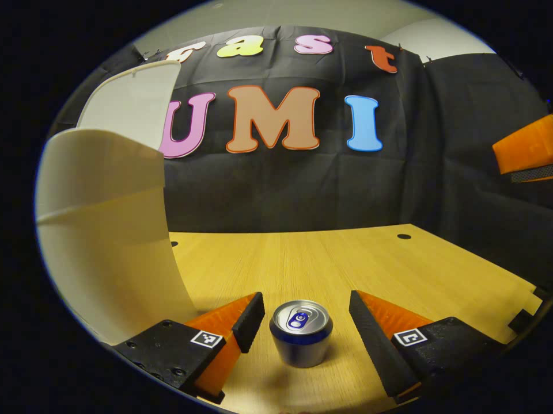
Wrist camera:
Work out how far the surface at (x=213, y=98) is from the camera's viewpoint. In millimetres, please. 552 millimetres
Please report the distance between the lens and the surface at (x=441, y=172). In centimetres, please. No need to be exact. 56 centimetres
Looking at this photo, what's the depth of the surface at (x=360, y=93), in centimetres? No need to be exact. 55 centimetres
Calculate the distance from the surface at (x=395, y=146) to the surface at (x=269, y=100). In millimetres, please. 534 millimetres
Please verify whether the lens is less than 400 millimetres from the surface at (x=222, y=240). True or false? False
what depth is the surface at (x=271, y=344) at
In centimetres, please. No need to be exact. 20 centimetres
